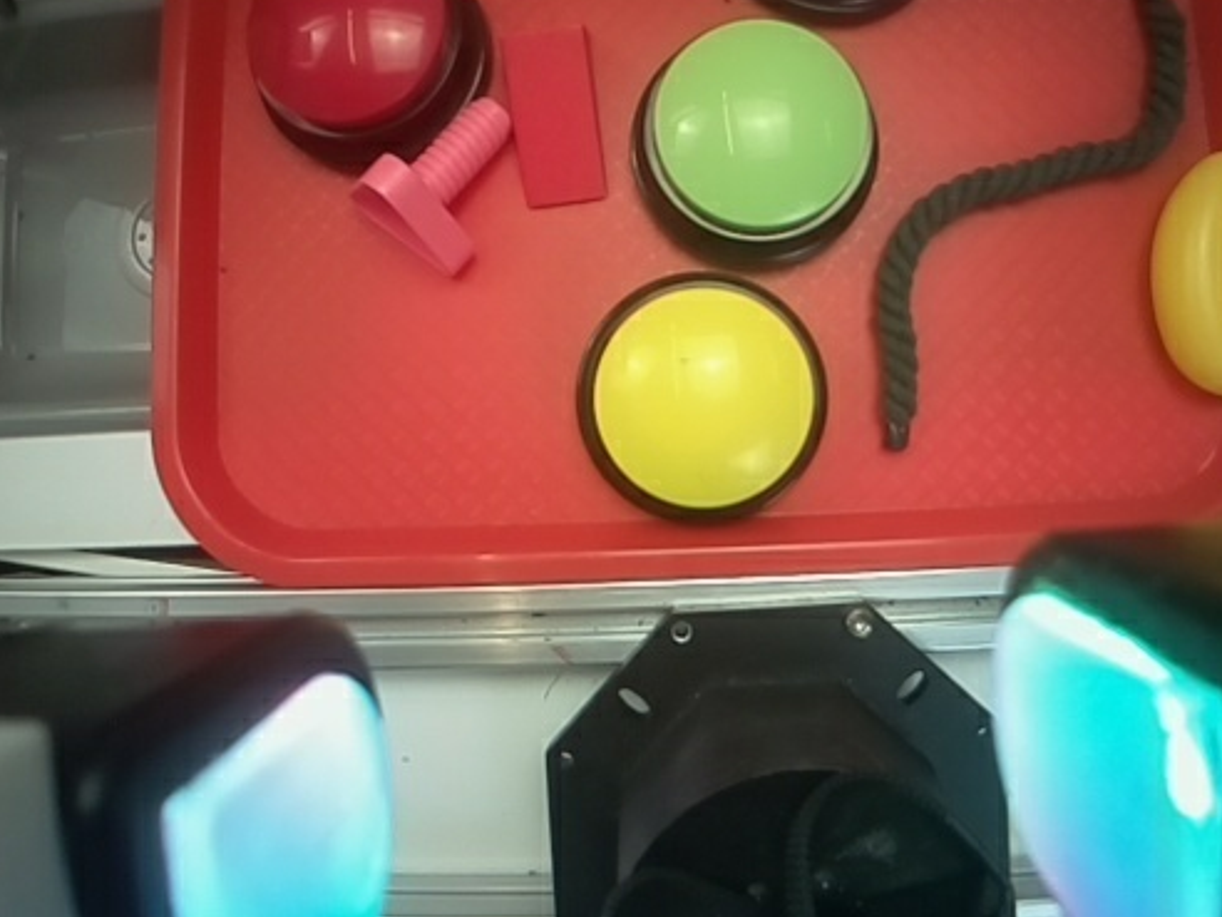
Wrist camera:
range the red tray near column 396, row 460 to the green button near column 766, row 130 (cm) ... 17.5
gripper opening for the green button (cm) ... 7.7
distance camera to the yellow banana (cm) ... 27.8
